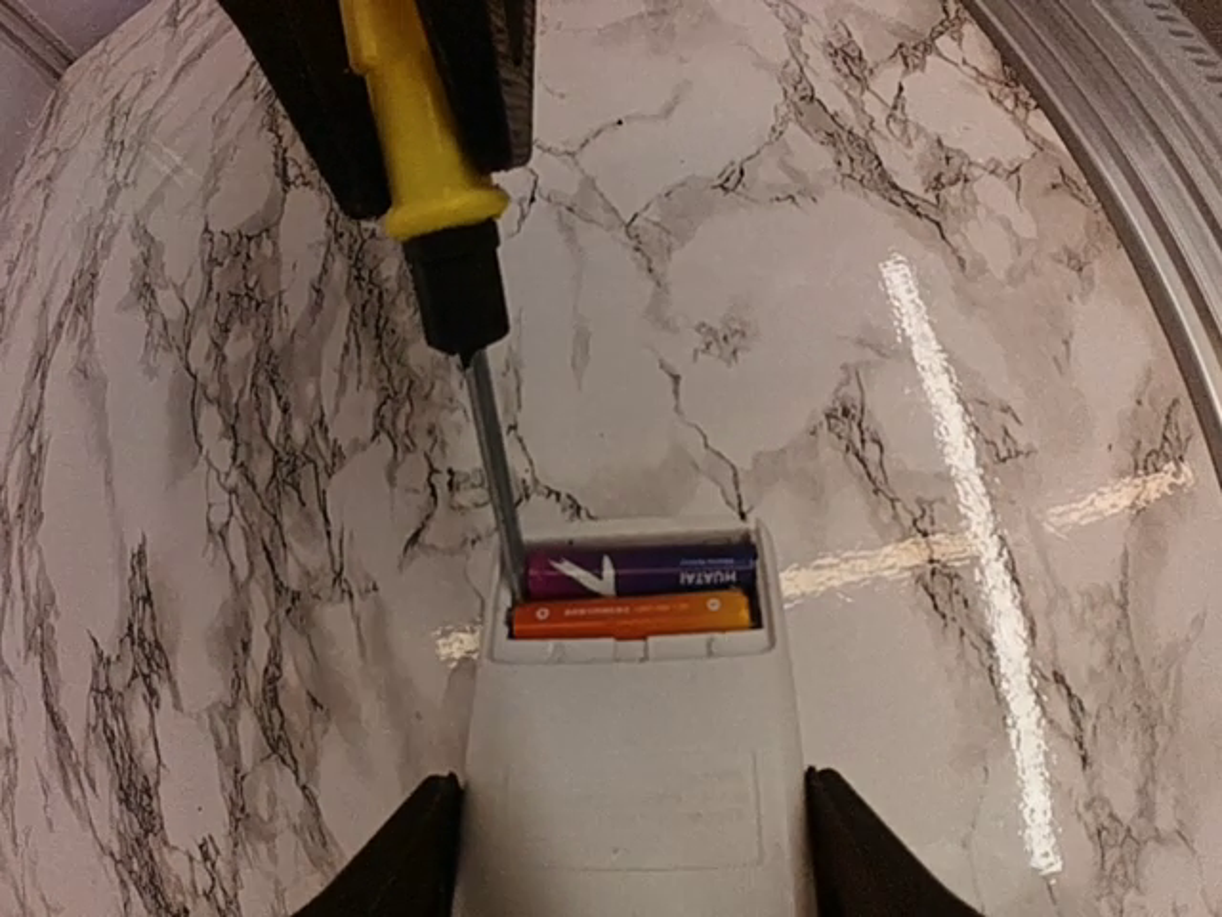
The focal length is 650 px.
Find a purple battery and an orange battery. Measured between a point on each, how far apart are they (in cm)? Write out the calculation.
Purple battery: pixel (673, 568), depth ≈ 11.9 cm
Orange battery: pixel (694, 612), depth ≈ 11.0 cm
Difference in the image plane ≈ 0.7 cm
Depth difference = 11.9 - 11.0 = 0.9 cm
Straight-line distance = √(difference in the image plane² + depth difference²) = √(0.7² + 0.9²) = 1.1 cm
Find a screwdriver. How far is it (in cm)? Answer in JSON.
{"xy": [447, 205], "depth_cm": 7.9}
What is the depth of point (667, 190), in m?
0.200
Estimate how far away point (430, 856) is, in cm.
7.5
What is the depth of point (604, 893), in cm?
7.6
